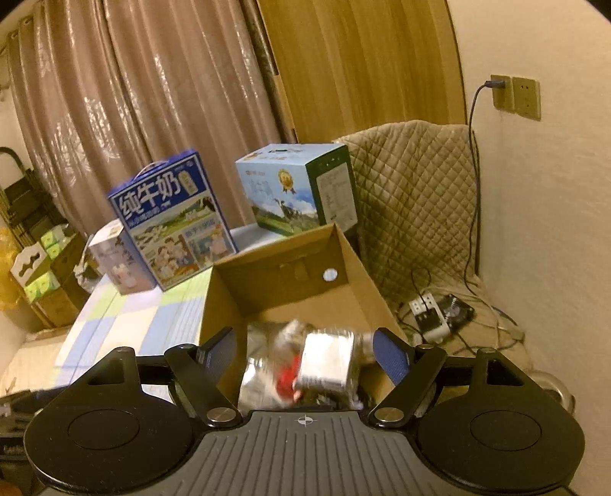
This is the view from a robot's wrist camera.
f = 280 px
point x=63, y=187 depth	1.43 m
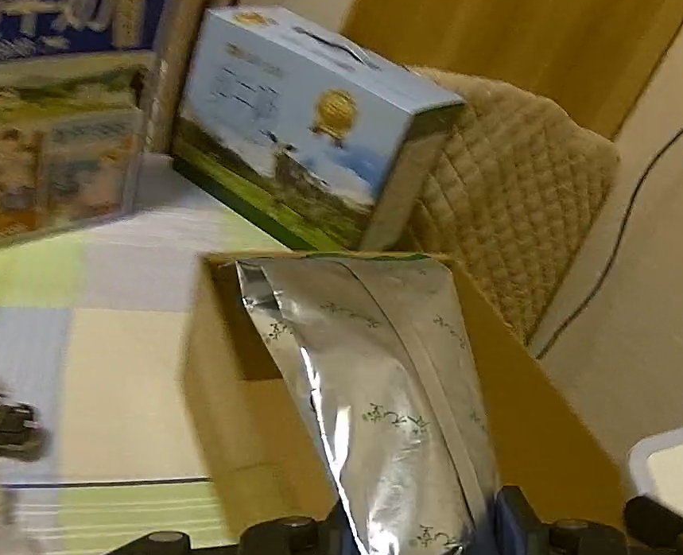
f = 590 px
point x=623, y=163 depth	0.88 m
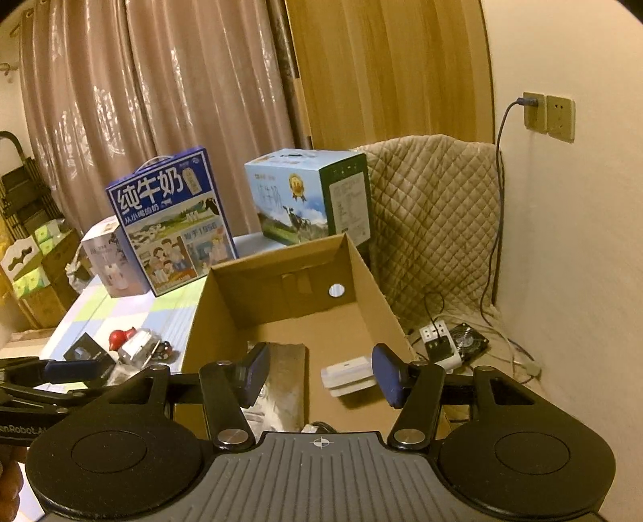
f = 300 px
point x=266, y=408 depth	0.31 m
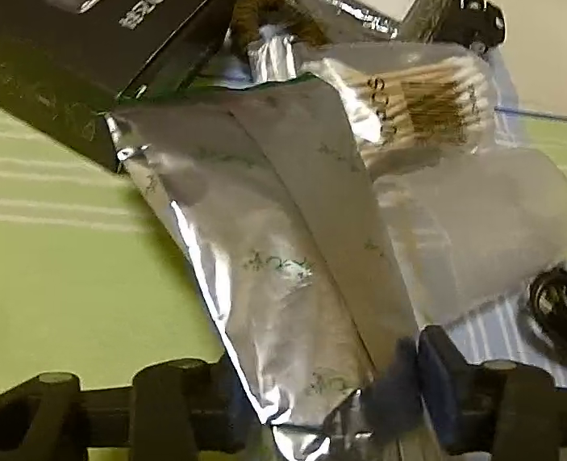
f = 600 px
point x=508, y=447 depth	0.07 m
